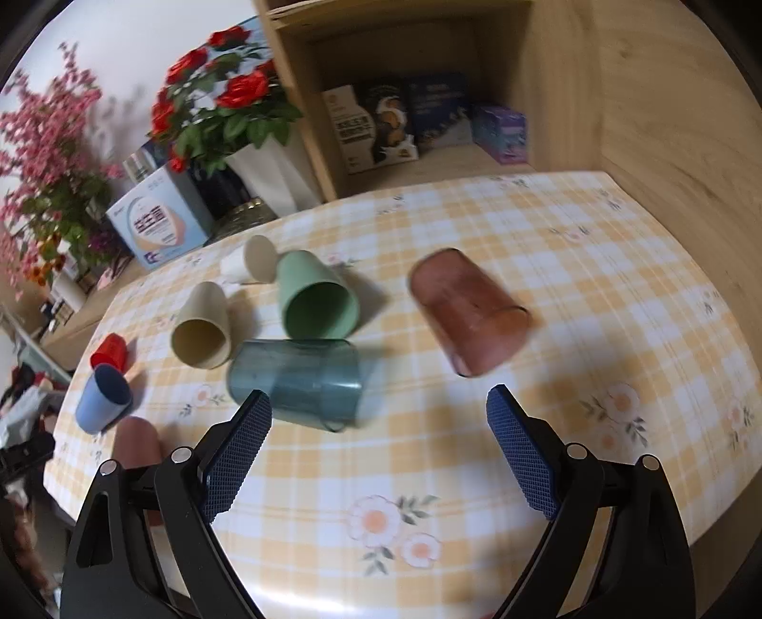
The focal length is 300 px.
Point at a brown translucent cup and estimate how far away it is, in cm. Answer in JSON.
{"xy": [480, 327], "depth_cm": 18.1}
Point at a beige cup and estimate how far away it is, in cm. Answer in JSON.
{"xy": [199, 340], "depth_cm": 30.6}
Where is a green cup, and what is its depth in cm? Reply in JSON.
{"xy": [318, 306], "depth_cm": 30.1}
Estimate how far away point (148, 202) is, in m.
0.522
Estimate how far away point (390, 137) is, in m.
0.584
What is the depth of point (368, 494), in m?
0.183
